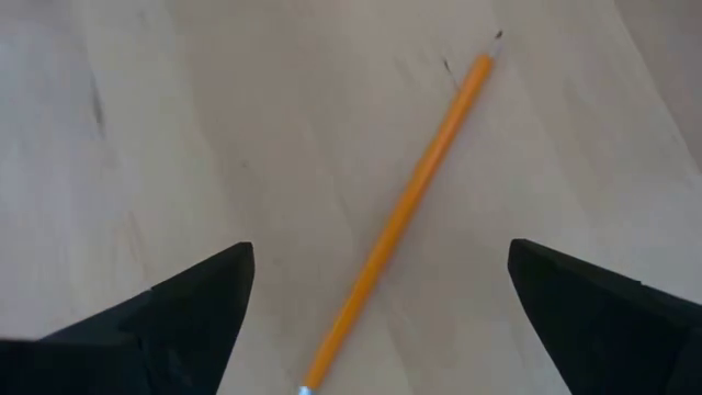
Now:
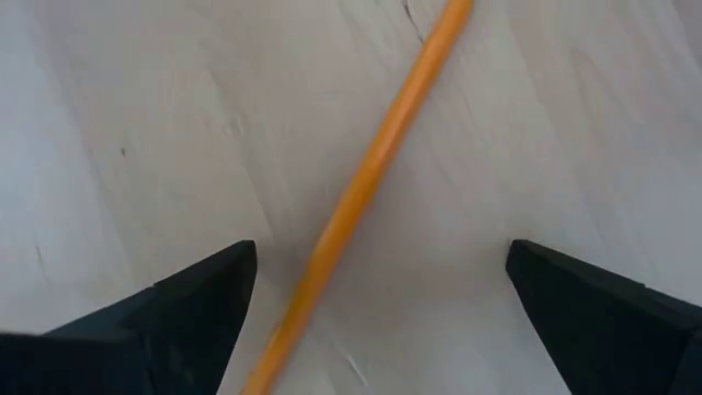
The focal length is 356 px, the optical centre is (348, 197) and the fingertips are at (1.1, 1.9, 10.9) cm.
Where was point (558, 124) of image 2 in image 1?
[559, 151]
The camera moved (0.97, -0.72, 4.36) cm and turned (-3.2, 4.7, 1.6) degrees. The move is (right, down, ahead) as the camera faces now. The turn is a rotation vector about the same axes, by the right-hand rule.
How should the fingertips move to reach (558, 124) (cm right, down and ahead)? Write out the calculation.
Match in image 1: (559, 151)
Lens distortion: small
Without the rotation = (559, 151) rotated by (3.2, -4.7, -1.6) degrees = (521, 128)
Disparity in x = 521 - 558 = -37 px
Pixels from centre = 521 - 348 = 173 px
Depth = (focal length · move right - pixels from centre · move ahead) / disparity = (356 · 0.97 - 173 · 4.36) / (-37) = (345.32 - 754.28) / (-37) = -408.96 / (-37) = 11.1 cm
Right of the camera = (x - centre x) · depth / focal length = (558 - 348) · 11.1 / 356 = 6.5 cm
Down from the camera = (y - centre y) · depth / focal length = (124 - 197) · 11.1 / 356 = -2.3 cm
From the fingertips = (right, down, depth) - fingertips = (6.5, -2.3, 11.1) - (1.1, 1.9, 10.9) = (5.4, -4.2, 0.2) cm
If I closed now, would that point be between the fingertips? no
